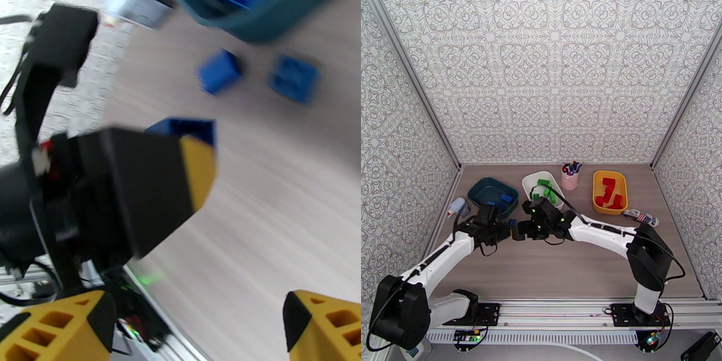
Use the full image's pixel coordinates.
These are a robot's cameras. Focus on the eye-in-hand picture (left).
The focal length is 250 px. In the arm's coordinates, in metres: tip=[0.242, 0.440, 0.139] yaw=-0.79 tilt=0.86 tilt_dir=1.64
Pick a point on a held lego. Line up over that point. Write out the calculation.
Held lego: at (184, 127)
Spot straight below the gripper: (311, 247)
Gap right in the picture ~ -0.045 m
Gap up in the picture ~ 0.084 m
Picture right, in the arm's axes = (cos(yaw), sin(yaw)) = (cos(-0.79), sin(-0.79)) = (0.704, -0.710)
Picture up, in the arm's axes = (-sin(yaw), cos(yaw)) = (0.710, 0.704)
Move = gap right * picture right + gap up * picture up = -0.045 * (0.704, -0.710) + 0.084 * (0.710, 0.704) = (0.028, 0.091) m
Target = tip + move = (0.242, 0.440) + (0.028, 0.091) = (0.270, 0.531) m
Distance to move = sqrt(0.028**2 + 0.091**2) = 0.095 m
Already lined up (within 0.02 m)? 0.095 >= 0.02, so no
